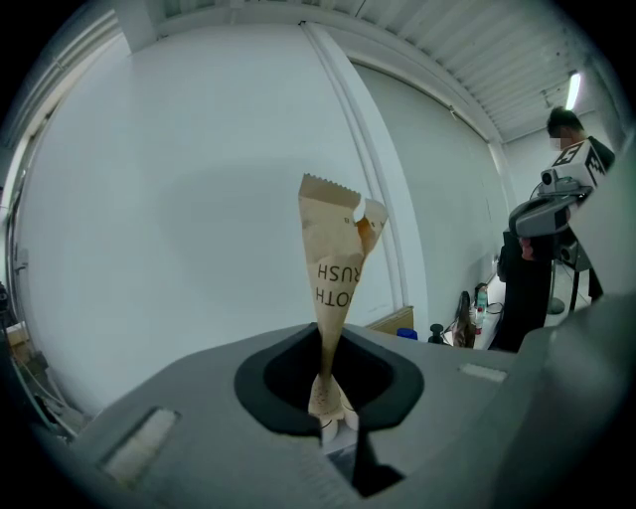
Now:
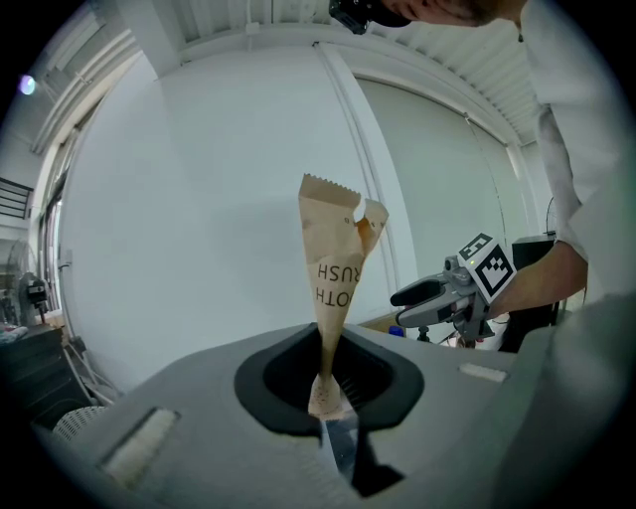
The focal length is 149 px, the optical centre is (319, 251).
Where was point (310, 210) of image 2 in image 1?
moved
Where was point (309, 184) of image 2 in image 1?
moved
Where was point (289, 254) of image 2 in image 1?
[254, 232]
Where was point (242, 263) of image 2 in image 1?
[188, 249]
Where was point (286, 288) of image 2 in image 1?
[251, 284]
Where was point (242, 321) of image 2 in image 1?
[193, 333]
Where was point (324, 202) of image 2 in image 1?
moved
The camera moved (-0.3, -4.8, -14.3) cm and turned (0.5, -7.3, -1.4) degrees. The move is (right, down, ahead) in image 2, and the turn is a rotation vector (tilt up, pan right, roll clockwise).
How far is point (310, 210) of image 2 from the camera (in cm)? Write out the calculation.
Match in image 1: it moved, so can't triangulate
Depth by eye ~ 8.6 cm
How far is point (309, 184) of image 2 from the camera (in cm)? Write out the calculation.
Match in image 1: it moved, so can't triangulate
Depth by eye ~ 8.4 cm
